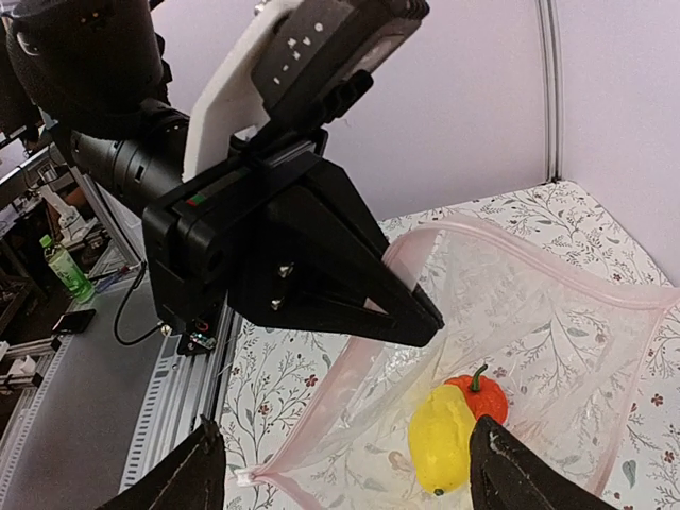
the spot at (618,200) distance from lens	20.3 inches.
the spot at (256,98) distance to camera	4.6 inches.
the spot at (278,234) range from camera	4.8 inches.
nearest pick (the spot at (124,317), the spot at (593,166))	The spot at (593,166).
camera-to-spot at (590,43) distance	17.6 inches.
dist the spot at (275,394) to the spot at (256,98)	17.1 inches.
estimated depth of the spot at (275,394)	18.4 inches.
